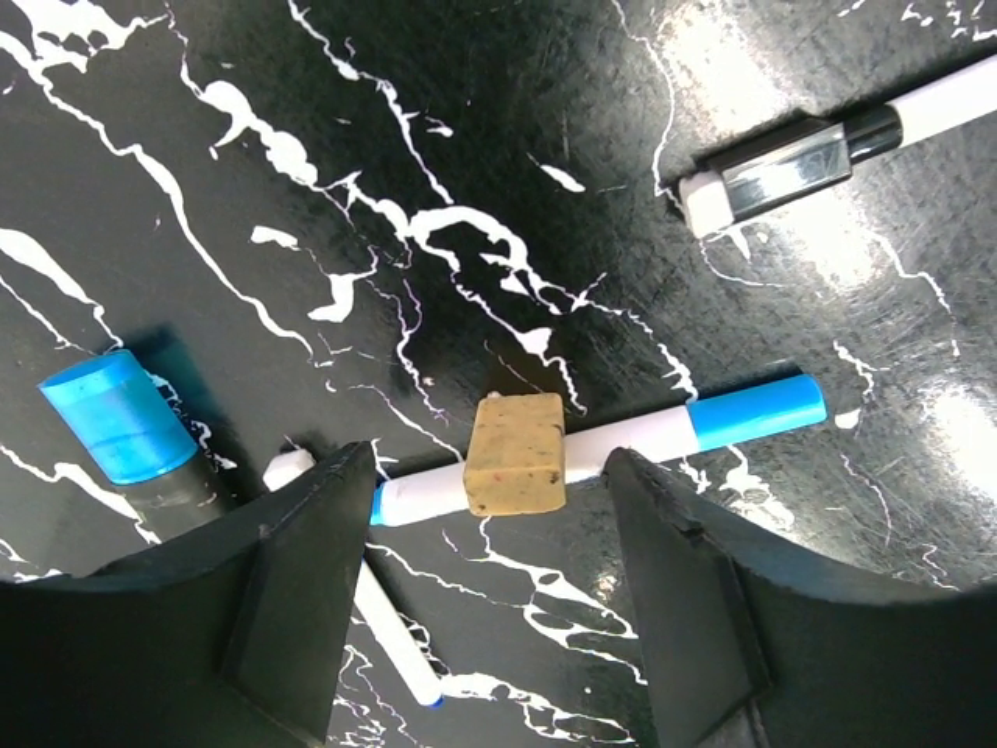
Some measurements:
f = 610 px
Question: If the column index for the black-capped white marker at pixel (767,172) were accidentally copied from the round blue roll at pixel (105,396), would it be too large or too small, with columns numbered left to right?
Answer: too small

Question: Is the statement 'the black-capped white marker at pixel (767,172) is to the right of the gripper, as the camera sees it' true or false?
Answer: true

Question: If you pan a magnifier upward starting at the photo's bottom edge, which of the round blue roll at pixel (105,396) or the black-capped white marker at pixel (767,172) does it pass over first?
Answer: the round blue roll

